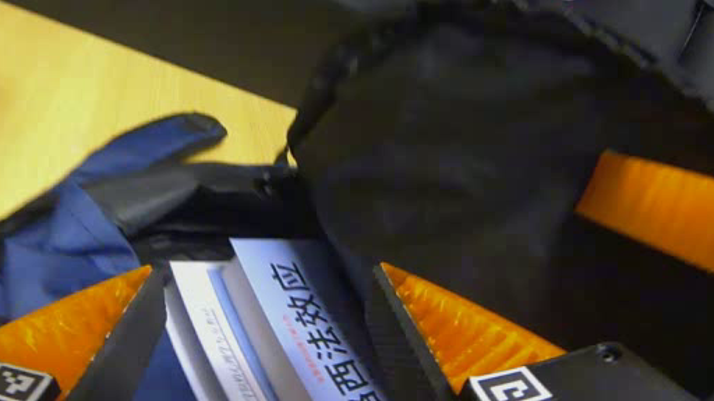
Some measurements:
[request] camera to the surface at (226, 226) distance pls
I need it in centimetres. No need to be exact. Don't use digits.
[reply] twenty-nine centimetres
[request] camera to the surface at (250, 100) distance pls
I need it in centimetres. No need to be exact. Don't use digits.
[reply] fifty-six centimetres
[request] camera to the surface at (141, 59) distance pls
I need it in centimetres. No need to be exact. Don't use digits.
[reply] forty-seven centimetres
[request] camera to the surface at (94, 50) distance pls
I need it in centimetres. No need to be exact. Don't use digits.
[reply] forty-two centimetres
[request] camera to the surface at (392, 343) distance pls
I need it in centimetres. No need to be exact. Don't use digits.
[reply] thirteen centimetres
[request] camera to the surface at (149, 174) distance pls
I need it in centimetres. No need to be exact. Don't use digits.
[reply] twenty-seven centimetres
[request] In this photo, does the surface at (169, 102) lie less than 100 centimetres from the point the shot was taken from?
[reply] yes
